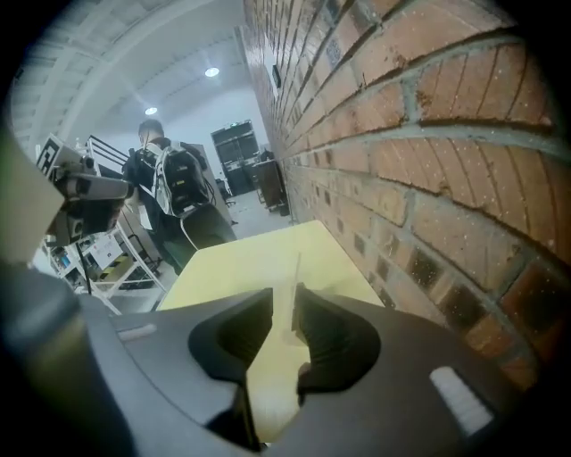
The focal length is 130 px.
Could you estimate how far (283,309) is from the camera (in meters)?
0.246

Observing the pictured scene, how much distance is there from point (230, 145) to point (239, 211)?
319.0 centimetres

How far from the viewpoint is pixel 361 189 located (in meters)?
0.188

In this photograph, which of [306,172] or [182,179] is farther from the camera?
[182,179]

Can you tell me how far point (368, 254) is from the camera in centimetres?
21.4

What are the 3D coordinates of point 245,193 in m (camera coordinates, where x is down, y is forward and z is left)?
(-1.317, 5.555, 1.709)

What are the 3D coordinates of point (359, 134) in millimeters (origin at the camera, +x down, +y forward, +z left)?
(-119, 146, -97)

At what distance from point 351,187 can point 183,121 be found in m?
7.046

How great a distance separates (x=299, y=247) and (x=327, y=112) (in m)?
0.356

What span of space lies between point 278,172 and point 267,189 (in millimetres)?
425

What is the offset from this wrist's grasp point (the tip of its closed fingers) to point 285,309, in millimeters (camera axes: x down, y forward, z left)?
(120, 138, -6)

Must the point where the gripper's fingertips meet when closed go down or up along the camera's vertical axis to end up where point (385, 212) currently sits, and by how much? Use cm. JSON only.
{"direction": "up", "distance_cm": 6.7}

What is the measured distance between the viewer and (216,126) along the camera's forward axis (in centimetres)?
435.9

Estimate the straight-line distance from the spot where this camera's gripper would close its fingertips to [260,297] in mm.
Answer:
22

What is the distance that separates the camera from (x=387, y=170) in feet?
0.402

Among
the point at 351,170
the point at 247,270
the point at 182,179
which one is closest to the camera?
the point at 351,170

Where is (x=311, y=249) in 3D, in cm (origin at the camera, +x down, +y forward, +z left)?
(7.7, 39.5, -7.9)

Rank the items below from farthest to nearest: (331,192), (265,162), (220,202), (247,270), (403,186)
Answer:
1. (220,202)
2. (265,162)
3. (247,270)
4. (331,192)
5. (403,186)

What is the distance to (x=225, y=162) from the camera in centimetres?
509.3

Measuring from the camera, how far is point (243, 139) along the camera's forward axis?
485.8 centimetres

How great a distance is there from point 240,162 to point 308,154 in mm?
5695

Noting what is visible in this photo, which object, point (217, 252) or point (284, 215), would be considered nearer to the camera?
point (217, 252)

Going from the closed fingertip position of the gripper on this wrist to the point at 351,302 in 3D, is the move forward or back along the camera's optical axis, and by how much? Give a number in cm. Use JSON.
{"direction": "back", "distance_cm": 3.2}

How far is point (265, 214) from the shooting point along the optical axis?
3.082 metres

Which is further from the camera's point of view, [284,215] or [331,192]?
[284,215]

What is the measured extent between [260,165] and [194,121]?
463.1cm

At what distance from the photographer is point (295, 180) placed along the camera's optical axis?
90.1 cm
